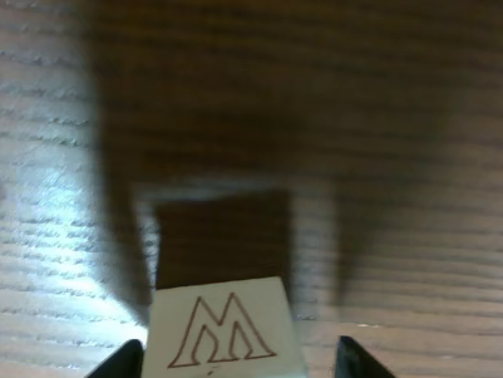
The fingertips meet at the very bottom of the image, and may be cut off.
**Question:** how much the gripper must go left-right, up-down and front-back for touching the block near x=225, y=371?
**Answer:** 0.0 inches left, 0.6 inches up and 0.6 inches back

